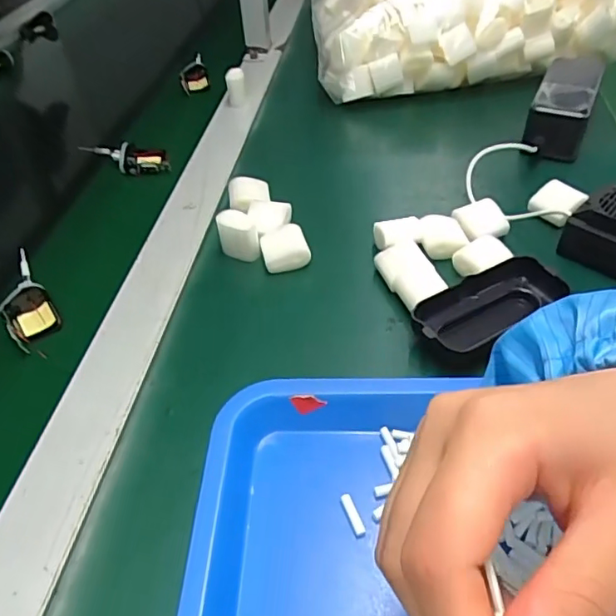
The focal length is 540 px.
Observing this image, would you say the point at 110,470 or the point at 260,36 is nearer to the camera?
the point at 110,470

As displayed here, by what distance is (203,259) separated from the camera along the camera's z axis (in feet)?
1.480

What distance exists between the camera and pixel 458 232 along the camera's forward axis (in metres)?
0.434

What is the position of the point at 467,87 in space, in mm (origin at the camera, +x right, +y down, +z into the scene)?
(191, -263, 649)

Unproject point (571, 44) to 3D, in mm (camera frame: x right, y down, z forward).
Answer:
(301, -301, 620)

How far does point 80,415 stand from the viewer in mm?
345

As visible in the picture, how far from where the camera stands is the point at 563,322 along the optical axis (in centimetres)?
21.7

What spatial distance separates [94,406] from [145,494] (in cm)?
7.3

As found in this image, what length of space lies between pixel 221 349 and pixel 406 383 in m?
0.142

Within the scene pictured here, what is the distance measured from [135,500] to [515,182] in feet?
1.463

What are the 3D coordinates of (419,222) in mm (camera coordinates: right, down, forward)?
(90, -69, 438)

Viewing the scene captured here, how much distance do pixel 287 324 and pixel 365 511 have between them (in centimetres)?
16.3

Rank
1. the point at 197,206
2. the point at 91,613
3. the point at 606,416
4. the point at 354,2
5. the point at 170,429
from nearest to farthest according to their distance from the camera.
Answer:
the point at 606,416 → the point at 91,613 → the point at 170,429 → the point at 197,206 → the point at 354,2

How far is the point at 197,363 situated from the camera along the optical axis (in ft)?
1.246

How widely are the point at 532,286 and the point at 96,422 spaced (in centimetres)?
31.6

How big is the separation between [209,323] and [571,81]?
449 mm

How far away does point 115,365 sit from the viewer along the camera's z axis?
37.3 cm

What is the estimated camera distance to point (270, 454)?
317mm

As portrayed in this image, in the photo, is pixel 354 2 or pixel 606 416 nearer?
pixel 606 416

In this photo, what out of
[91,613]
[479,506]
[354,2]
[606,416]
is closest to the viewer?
[479,506]

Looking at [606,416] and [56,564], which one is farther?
[56,564]

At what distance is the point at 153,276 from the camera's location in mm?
443

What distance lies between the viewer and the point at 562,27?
610mm
